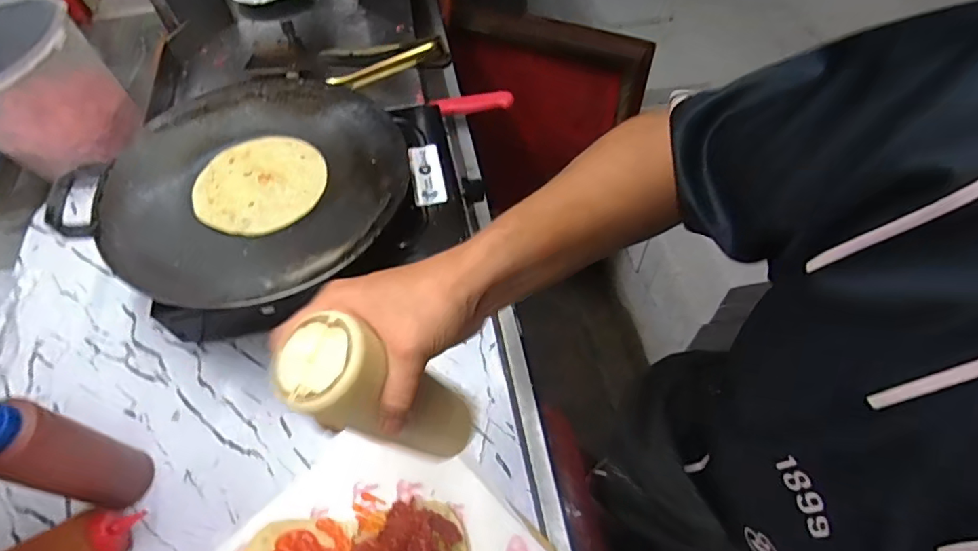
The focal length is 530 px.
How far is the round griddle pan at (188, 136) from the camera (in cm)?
59.9
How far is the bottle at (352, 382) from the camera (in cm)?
35.7
